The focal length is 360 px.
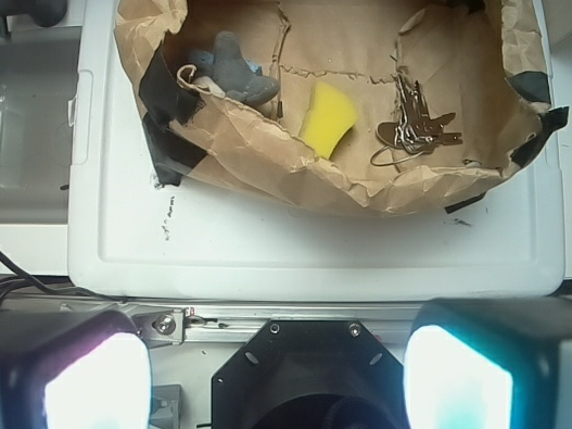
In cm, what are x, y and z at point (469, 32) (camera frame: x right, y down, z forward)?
(15.6, -15.4, 29.6)

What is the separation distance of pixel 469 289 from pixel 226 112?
24.5cm

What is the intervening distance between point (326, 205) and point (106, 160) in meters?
0.205

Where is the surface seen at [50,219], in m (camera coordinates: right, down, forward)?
(-0.211, 0.005, 0.303)

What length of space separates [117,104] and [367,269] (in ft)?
0.832

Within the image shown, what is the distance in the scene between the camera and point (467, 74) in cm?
30.4

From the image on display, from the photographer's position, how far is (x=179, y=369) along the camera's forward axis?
286 millimetres

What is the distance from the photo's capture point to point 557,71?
314 mm

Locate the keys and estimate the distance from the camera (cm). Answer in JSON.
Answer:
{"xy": [416, 125], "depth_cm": 29.7}

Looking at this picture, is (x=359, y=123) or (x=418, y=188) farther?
(x=359, y=123)

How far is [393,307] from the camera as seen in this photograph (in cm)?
29.5

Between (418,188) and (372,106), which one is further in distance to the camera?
(372,106)

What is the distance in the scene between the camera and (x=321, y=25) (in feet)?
1.010

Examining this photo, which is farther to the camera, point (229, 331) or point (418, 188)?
point (229, 331)

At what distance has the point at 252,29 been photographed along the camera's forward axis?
0.992 feet

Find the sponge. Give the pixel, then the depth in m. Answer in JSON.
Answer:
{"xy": [327, 120], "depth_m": 0.276}

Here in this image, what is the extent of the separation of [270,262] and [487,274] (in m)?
0.179

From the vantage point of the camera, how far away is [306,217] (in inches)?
11.66

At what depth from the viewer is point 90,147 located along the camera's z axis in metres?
0.292
